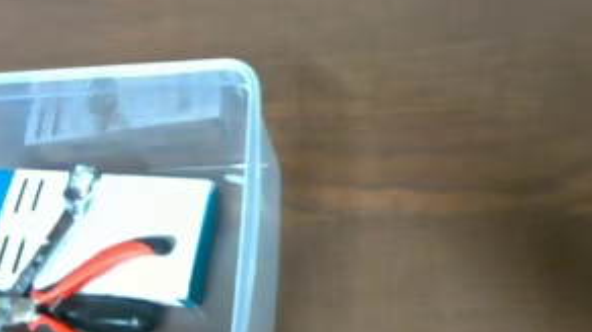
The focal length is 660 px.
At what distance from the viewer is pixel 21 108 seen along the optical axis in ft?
1.370

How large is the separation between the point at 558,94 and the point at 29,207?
34.8 centimetres

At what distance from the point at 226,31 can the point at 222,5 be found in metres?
0.026

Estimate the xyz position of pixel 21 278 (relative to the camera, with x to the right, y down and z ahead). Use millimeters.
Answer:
(-159, 68, 416)

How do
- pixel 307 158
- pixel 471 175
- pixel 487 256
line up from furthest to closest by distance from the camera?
pixel 307 158 > pixel 471 175 > pixel 487 256

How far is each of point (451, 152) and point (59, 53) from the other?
30.4cm

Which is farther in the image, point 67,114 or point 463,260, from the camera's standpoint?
point 67,114

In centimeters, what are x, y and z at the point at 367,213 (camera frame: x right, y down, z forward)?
(4.7, 3.1, 41.7)

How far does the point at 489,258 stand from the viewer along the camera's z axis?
1.263 feet

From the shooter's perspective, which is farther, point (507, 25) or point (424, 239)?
point (507, 25)

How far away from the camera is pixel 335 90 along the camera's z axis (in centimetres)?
46.8

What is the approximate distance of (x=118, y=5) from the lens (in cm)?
54.6

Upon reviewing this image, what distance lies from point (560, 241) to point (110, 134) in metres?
0.288

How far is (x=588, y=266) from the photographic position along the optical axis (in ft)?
1.209

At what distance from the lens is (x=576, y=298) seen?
1.185 feet

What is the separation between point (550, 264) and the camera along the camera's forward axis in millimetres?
375

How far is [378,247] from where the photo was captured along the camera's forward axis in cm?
40.5

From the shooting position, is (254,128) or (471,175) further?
(471,175)

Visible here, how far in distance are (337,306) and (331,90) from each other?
0.157 metres

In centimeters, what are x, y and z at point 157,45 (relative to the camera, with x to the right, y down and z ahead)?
(-9.8, -8.7, 51.9)

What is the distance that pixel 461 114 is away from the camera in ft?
1.432

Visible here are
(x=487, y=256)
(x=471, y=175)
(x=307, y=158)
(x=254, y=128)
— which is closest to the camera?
(x=254, y=128)

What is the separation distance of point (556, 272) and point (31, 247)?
31.8 cm
